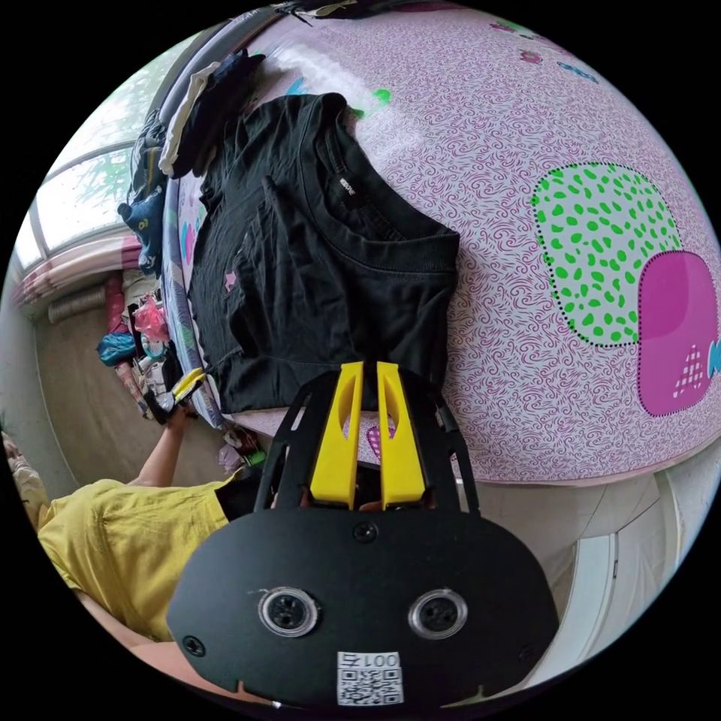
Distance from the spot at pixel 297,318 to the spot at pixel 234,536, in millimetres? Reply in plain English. From the spot at pixel 234,536 to the spot at pixel 297,318 it is 232 mm.
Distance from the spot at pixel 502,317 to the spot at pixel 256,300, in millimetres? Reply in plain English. From the spot at pixel 256,300 to the spot at pixel 502,317 it is 305 mm.
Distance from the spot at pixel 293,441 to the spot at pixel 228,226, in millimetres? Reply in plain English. From the spot at pixel 228,226 to the spot at pixel 293,441 it is 428 mm.
